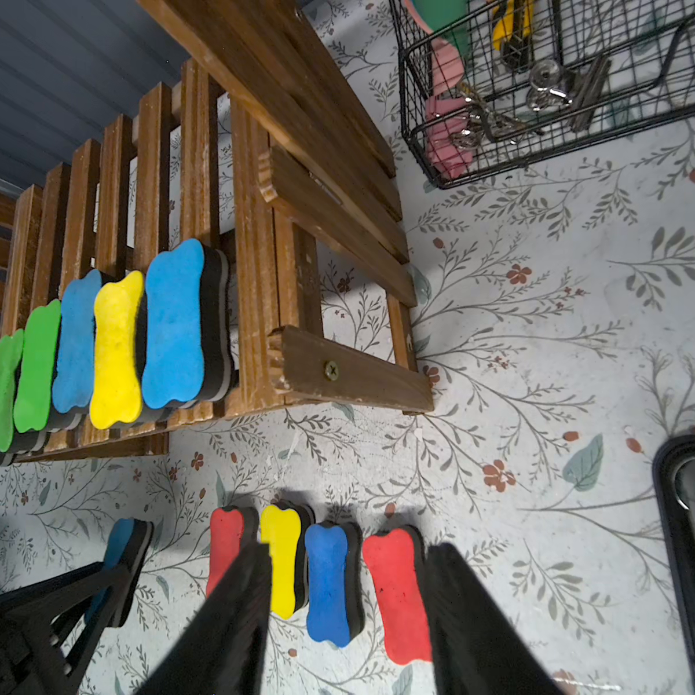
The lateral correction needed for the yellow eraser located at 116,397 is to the left.
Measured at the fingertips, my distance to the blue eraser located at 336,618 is 216 mm.
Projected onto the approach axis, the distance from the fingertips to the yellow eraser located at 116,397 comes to 93 mm.
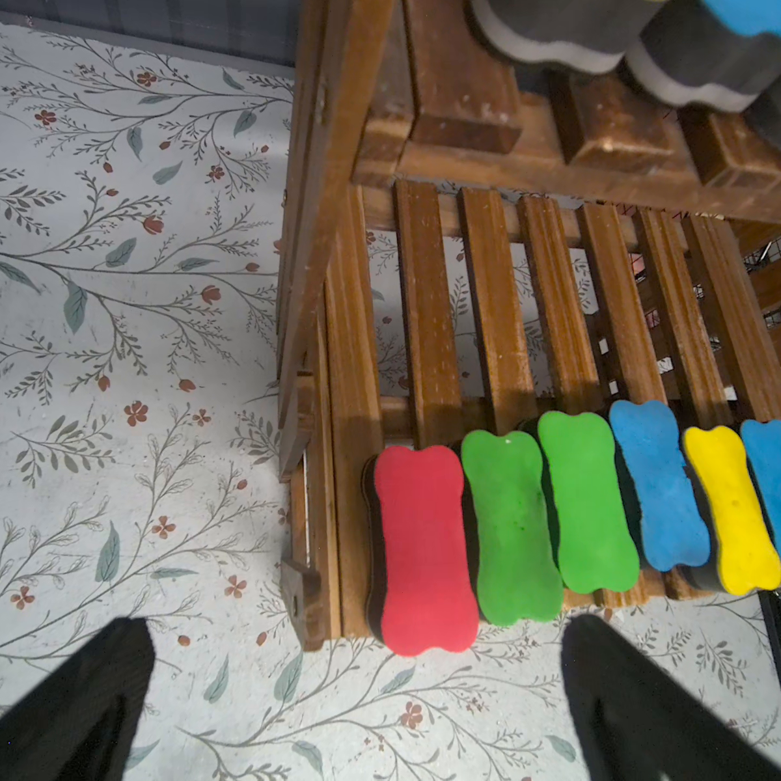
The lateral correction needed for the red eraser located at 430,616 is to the right.
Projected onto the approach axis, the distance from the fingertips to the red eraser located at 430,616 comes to 41 mm.
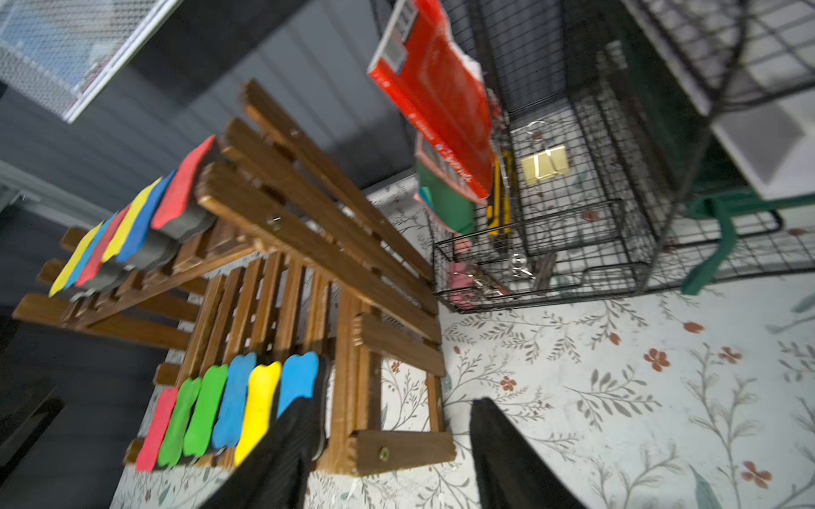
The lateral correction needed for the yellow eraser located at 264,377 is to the left.
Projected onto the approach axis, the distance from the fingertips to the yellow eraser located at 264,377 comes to 116 mm.
